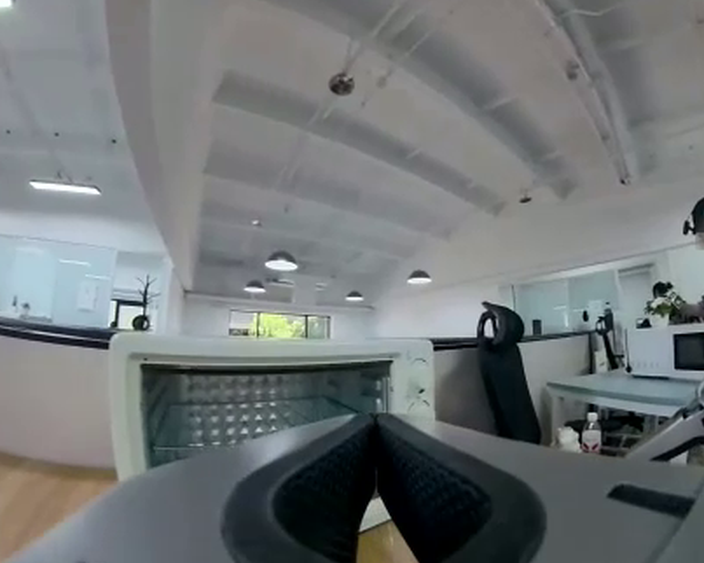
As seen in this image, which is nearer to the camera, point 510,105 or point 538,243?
point 510,105

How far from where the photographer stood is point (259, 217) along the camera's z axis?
16.739 ft

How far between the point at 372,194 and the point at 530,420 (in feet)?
15.14

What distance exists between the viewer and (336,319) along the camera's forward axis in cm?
634.5

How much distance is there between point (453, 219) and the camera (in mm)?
5620

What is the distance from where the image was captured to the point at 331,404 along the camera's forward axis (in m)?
0.51

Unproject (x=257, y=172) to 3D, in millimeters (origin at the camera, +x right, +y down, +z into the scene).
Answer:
(-1549, -1781, 4052)

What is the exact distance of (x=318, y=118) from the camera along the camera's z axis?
10.040ft

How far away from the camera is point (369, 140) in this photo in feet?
11.43

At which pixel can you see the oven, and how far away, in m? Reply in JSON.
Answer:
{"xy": [278, 404], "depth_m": 0.497}

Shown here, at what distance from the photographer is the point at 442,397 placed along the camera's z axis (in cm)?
78.7

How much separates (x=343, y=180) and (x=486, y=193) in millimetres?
2810

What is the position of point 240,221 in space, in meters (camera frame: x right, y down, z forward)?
(-2.196, -1.183, 4.955)

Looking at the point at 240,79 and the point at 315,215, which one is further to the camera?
the point at 315,215

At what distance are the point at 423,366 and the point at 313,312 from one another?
231.99 inches

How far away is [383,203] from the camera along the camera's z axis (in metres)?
5.08

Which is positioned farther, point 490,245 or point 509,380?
point 490,245

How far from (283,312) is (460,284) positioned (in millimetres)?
4113
